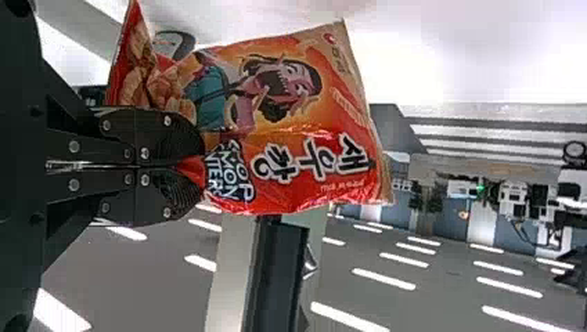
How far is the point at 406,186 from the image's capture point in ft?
45.171

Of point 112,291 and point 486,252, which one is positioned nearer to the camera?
point 112,291

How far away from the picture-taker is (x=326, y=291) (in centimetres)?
494.2

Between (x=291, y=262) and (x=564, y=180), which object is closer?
(x=291, y=262)

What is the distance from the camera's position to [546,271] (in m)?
9.233

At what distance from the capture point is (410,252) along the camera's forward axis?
929.1 centimetres

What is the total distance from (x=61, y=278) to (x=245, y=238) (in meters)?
3.249

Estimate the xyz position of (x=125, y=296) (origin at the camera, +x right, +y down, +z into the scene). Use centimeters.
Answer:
(-221.9, 169.9, 382.7)

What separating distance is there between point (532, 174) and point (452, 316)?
3554mm

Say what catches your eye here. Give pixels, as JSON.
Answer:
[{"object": "orange-red bag", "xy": [291, 130]}]

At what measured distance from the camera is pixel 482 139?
12.783ft

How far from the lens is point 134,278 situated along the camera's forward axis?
4.402 m

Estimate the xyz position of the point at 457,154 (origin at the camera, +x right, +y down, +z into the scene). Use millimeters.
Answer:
(2890, -190, 5432)

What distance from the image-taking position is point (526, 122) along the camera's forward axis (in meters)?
2.931

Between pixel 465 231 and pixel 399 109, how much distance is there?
38.330 ft

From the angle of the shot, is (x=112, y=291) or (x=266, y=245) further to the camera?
(x=112, y=291)

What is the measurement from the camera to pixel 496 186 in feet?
27.595

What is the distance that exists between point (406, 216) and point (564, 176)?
10.762 meters
